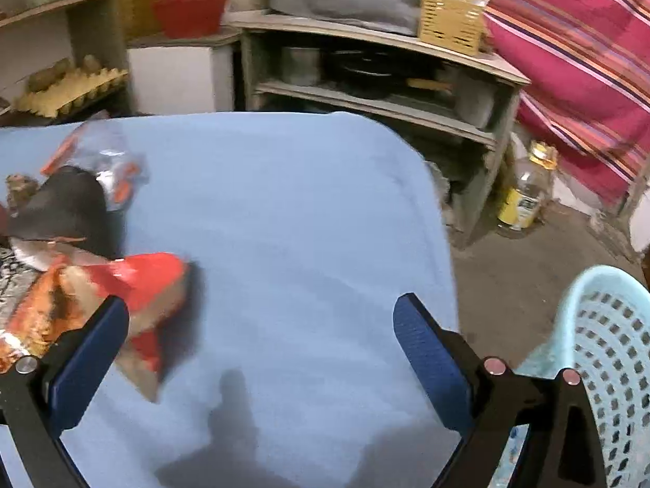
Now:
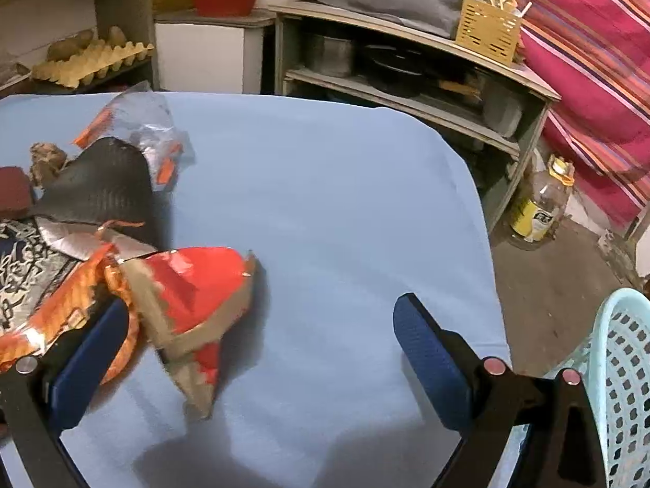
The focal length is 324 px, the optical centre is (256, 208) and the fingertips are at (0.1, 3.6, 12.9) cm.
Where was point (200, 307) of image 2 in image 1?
[131, 301]
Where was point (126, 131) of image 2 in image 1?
[85, 158]
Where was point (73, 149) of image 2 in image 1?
[41, 178]
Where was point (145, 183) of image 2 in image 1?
[101, 203]
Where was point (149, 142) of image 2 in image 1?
[105, 166]
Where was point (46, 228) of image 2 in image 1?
[19, 248]
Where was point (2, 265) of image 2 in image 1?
out of view
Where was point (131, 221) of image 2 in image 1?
[75, 236]
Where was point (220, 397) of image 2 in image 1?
[165, 382]
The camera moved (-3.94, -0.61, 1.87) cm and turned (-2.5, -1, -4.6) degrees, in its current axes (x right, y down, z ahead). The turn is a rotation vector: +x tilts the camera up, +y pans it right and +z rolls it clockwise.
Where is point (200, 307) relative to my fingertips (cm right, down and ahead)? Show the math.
In image 1: (131, 301)
Lens distortion: too large to triangulate
Estimated depth: about 12.9 cm
Right of the camera: about -2.3 cm
Down from the camera: about 4.1 cm
From the fingertips = (right, down, depth) - fingertips = (-2.3, 4.1, 12.9) - (0.1, 3.6, 12.9) = (-2.4, 0.5, 0.0) cm
Between the fingers? maybe
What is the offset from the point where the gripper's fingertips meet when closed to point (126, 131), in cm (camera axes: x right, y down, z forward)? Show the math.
In image 1: (85, 158)
Lens distortion: too large to triangulate
Estimated depth: about 23.6 cm
Right of the camera: about -10.3 cm
Down from the camera: about -6.1 cm
From the fingertips = (right, down, depth) - fingertips = (-10.3, -6.1, 23.6) - (0.1, 3.6, 12.9) = (-10.4, -9.7, 10.7) cm
Between the fingers? no
